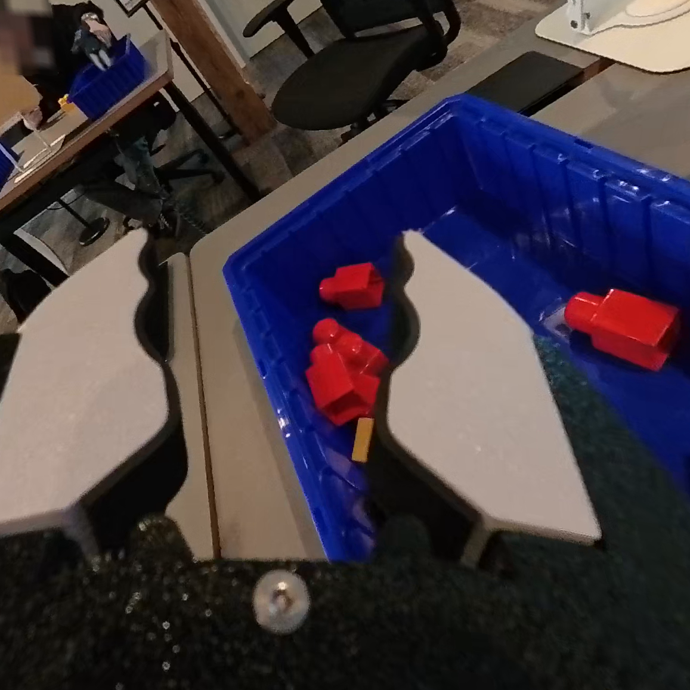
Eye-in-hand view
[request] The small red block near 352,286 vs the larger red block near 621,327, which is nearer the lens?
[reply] The larger red block is closer to the camera.
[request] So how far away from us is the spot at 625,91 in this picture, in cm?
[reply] Maybe 48.0 cm.
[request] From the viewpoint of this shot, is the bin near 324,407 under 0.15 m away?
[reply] nope
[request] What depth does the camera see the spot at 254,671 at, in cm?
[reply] Maybe 5.0 cm.
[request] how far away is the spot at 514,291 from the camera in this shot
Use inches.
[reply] Depth: 16.3 in.
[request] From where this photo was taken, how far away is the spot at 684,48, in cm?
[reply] Roughly 47.0 cm from the viewpoint.
